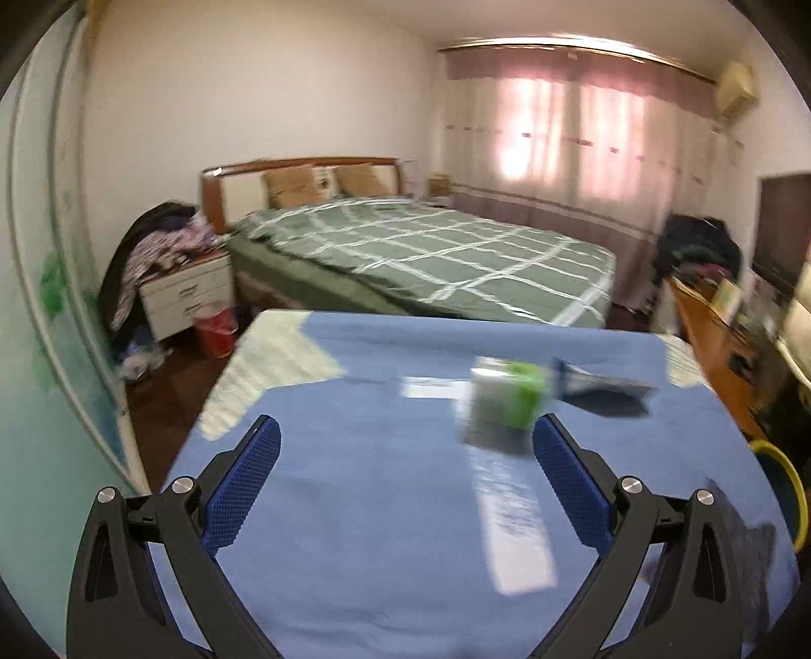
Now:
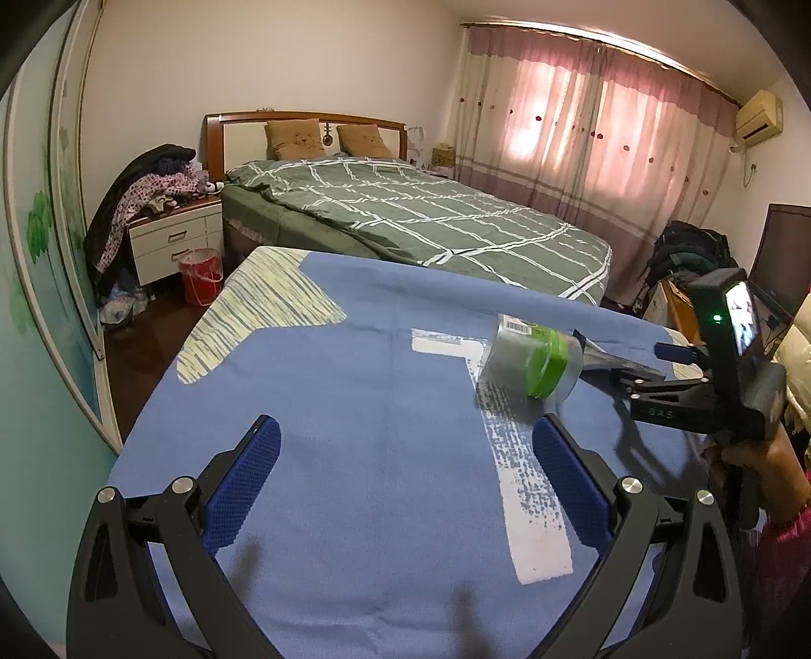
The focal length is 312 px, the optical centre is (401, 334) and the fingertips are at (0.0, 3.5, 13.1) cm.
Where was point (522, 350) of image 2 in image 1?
[499, 390]
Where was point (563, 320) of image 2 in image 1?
[548, 349]
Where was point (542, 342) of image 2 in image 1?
[516, 381]
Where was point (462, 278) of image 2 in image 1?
[449, 323]
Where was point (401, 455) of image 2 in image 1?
[393, 489]
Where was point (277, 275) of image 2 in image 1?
[282, 337]
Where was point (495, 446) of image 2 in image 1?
[479, 477]
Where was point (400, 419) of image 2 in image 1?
[393, 459]
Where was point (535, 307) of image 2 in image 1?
[521, 341]
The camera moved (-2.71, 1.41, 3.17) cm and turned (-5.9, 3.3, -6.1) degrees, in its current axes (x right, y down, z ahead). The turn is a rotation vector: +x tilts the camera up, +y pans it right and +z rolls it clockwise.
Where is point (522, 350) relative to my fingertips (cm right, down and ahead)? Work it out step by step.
Same point in image 1: (499, 390)
Lens distortion: small
Corrected for the turn = (499, 390) rotated by (5.9, -3.3, 6.1) degrees = (474, 366)
Parallax in x = 474 - 522 = -48 px
Pixels from centre = 474 - 401 = 73 px
Depth = (focal length · move right - pixels from centre · move ahead) / parallax = (312 · (-2.71) - 73 · 3.17) / (-48) = (-845.52 - 231.41) / (-48) = -1076.93 / (-48) = 22.4 cm
Right of the camera ≈ 9.2 cm
Down from the camera ≈ 1.3 cm
Offset = (right, down, depth) - fingertips = (9.2, 1.3, 22.4) - (0.0, 3.5, 13.1) = (9.2, -2.2, 9.3) cm
Between the fingers? no
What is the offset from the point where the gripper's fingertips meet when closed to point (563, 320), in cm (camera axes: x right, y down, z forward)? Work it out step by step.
Same point in image 1: (548, 349)
Lens distortion: too large to triangulate
Depth by eye ≈ 31.2 cm
Right of the camera ≈ 17.8 cm
Down from the camera ≈ -1.6 cm
Offset = (right, down, depth) - fingertips = (17.8, -1.6, 31.2) - (0.0, 3.5, 13.1) = (17.8, -5.1, 18.1) cm
Between the fingers? no
